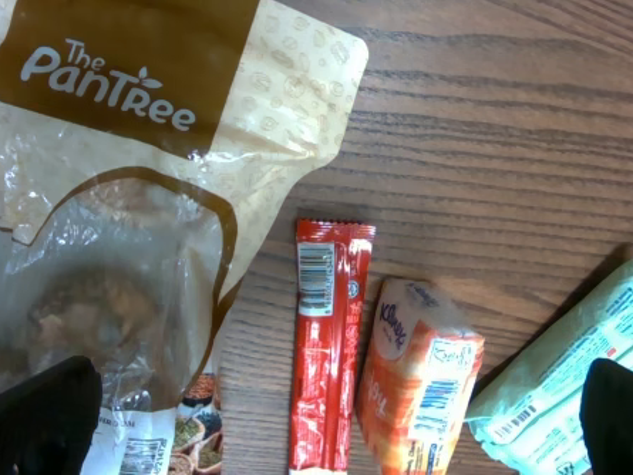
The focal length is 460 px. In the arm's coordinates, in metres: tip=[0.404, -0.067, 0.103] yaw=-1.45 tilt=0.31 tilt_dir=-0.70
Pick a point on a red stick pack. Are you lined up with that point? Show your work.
Red stick pack: pixel (332, 242)
Going straight down, the gripper lands at: (274, 238)
Offset right in the image ≈ 0.023 m
Offset up in the image ≈ -0.001 m
Image right, in the arm's axes = (cos(yaw), sin(yaw)) = (cos(-1.45), sin(-1.45)) = (0.121, -0.993)
Image up, in the arm's axes = (-sin(yaw), cos(yaw)) = (0.993, 0.121)
Move = offset right × image right + offset up × image up = 0.023 × (0.121, -0.993) + (-0.001) × (0.993, 0.121) = (0.002, -0.023) m
New position = tip + move = (0.404, -0.067) + (0.002, -0.023) = (0.406, -0.090) m
Length of the move = √(0.002² + (-0.023)²) = 0.023 m
Lined up (within 0.02 m)? 0.023 ≥ 0.02, so no
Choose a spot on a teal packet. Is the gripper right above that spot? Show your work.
Teal packet: pixel (629, 326)
Going straight down, the gripper lands at: (274, 238)
Offset right in the image ≈ 0.168 m
Offset up in the image ≈ -0.048 m
Image right, in the arm's axes = (cos(yaw), sin(yaw)) = (cos(-1.45), sin(-1.45)) = (0.121, -0.993)
Image up, in the arm's axes = (-sin(yaw), cos(yaw)) = (0.993, 0.121)
Move = offset right × image right + offset up × image up = 0.168 × (0.121, -0.993) + (-0.048) × (0.993, 0.121) = (-0.027, -0.173) m
New position = tip + move = (0.404, -0.067) + (-0.027, -0.173) = (0.377, -0.240) m
Length of the move = √((-0.027)² + (-0.173)²) = 0.175 m
Lined up (within 0.02 m)? 0.175 ≥ 0.02, so no
